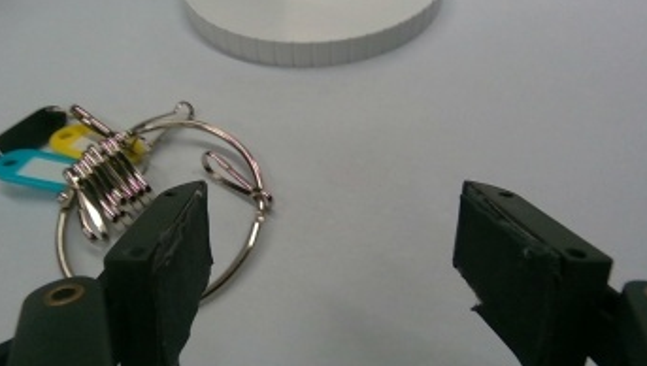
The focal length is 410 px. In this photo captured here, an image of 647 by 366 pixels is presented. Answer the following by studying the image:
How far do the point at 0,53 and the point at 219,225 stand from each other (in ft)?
0.64

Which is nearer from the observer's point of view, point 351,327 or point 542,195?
point 351,327

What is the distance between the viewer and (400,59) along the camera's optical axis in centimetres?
22.8

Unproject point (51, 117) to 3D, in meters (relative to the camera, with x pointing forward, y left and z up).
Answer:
(0.198, 0.137, 0.033)

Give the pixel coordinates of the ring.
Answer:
(259, 168)

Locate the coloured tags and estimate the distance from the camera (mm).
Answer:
(31, 161), 178 mm

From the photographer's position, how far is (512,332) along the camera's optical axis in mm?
79

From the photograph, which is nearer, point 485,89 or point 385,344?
point 385,344

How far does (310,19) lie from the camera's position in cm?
22.8

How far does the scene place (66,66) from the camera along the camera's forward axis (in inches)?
9.03

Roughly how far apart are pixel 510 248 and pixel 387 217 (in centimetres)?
9.1

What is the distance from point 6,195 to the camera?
0.581 ft

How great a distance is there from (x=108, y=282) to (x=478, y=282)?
0.07 meters

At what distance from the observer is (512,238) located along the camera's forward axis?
7.8 cm

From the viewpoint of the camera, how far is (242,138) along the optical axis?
19.6 centimetres

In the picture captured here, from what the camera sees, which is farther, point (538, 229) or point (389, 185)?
point (389, 185)

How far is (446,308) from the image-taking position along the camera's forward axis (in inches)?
5.86

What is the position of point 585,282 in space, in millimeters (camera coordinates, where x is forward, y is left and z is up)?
(68, -42, -16)

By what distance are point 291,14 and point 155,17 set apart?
93 mm
